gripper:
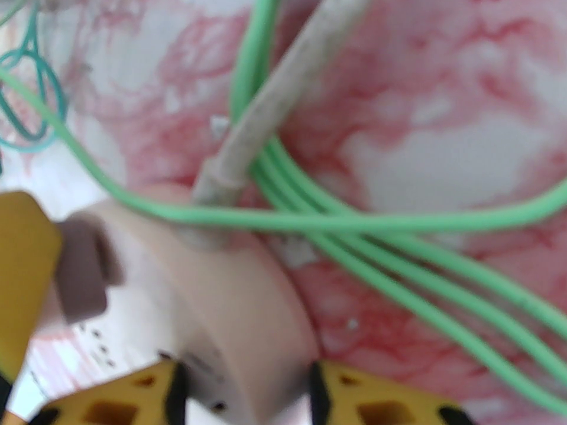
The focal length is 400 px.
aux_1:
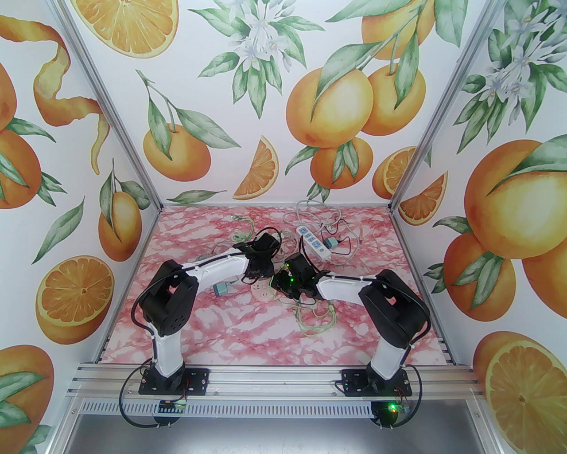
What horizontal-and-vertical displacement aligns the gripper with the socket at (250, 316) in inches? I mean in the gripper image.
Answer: left: 0.1, then up: 0.8
